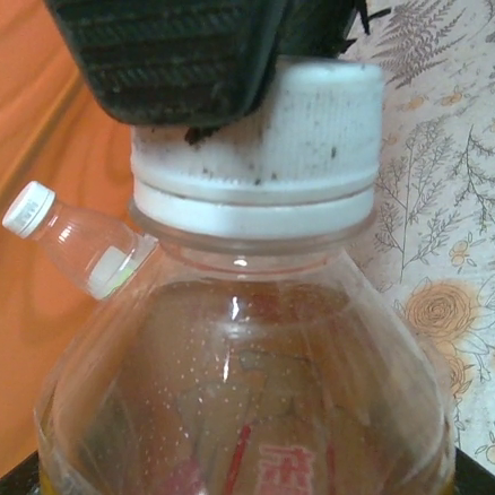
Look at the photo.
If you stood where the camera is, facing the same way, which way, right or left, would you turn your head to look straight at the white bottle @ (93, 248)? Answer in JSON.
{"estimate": "left"}

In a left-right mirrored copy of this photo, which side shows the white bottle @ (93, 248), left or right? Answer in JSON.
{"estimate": "right"}

